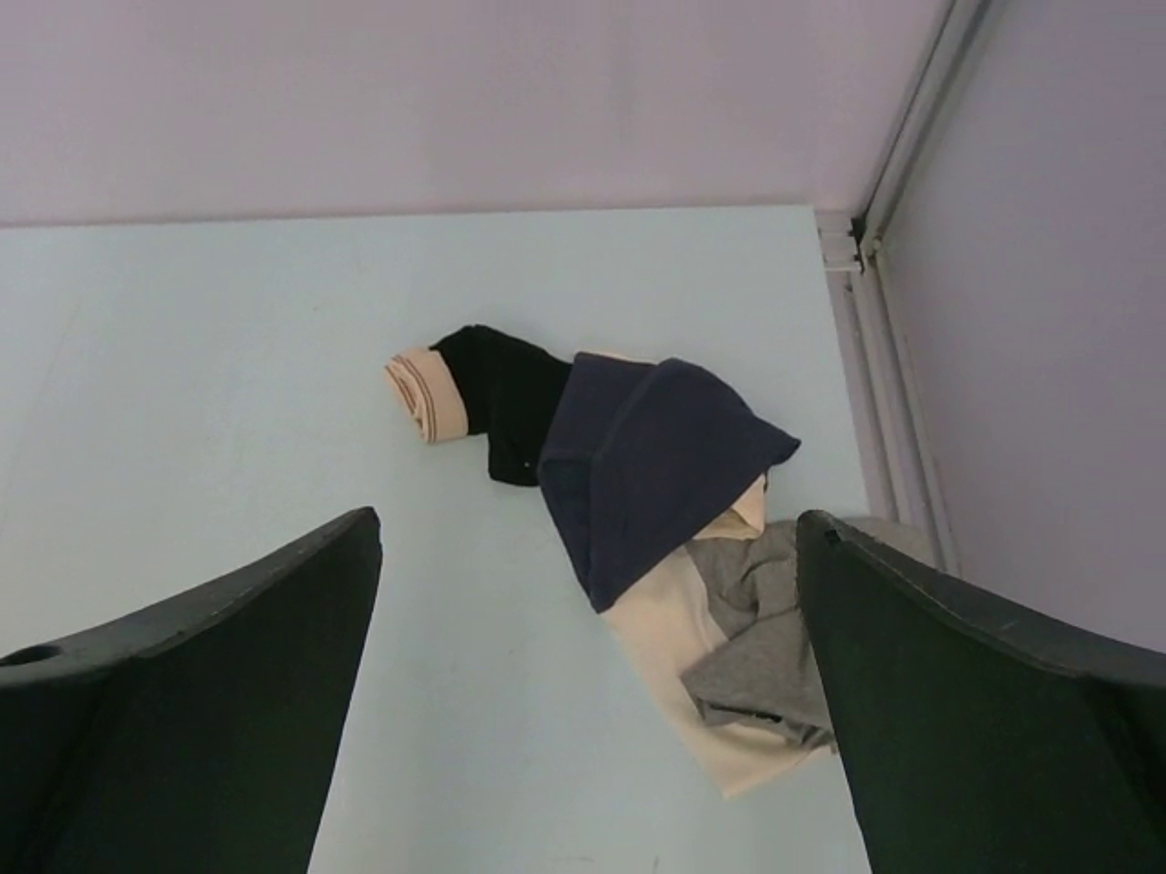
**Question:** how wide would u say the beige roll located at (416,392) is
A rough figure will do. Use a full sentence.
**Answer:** The beige roll located at (416,392) is approximately 4 centimetres in width.

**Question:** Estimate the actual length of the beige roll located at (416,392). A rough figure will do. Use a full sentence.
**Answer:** The length of the beige roll located at (416,392) is about 8 centimetres.

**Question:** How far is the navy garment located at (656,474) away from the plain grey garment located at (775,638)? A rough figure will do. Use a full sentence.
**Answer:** The vector from the navy garment located at (656,474) to the plain grey garment located at (775,638) has a length of 13 centimetres.

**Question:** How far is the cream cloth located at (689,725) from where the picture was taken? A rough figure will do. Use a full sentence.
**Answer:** The image puts the cream cloth located at (689,725) at a depth of 45 centimetres.

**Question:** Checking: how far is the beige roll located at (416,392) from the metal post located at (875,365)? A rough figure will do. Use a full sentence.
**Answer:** The vector from the beige roll located at (416,392) to the metal post located at (875,365) has a length of 37 centimetres.

